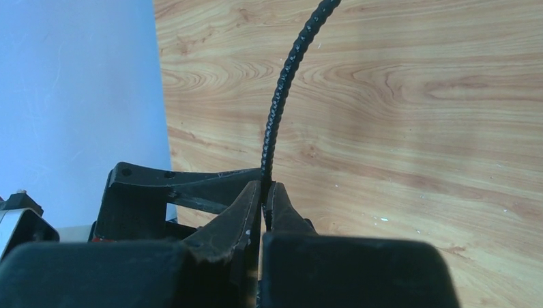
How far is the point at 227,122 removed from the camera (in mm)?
513

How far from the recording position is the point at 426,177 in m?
0.298

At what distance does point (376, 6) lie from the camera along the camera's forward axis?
29.7cm

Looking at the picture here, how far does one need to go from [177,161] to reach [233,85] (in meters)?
0.280

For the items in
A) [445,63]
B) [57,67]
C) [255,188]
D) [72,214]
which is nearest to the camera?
[255,188]

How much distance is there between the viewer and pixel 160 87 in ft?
2.301

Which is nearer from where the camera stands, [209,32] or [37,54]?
[209,32]

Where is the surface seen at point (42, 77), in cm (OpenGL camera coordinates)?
(-43.0, 14.4, -54.6)

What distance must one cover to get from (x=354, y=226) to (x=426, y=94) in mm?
180

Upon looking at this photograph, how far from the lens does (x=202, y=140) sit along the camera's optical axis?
580 millimetres

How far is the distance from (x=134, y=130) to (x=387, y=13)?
1.932ft

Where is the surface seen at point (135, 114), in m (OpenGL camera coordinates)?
(-0.314, 0.091, -0.675)

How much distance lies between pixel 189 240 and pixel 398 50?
0.290 metres

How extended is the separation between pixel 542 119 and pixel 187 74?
0.527m

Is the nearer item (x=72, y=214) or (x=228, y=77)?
(x=228, y=77)

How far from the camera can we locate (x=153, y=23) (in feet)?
2.179

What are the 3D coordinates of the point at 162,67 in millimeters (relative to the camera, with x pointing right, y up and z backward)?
(-240, 189, -640)

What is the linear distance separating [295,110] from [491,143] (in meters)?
0.222

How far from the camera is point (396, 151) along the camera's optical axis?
1.029ft

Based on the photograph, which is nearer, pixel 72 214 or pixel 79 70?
pixel 79 70

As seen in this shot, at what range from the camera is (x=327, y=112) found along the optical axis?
0.365m

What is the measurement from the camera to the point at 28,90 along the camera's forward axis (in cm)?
53.6

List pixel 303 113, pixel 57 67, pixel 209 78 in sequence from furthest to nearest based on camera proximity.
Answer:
1. pixel 57 67
2. pixel 209 78
3. pixel 303 113
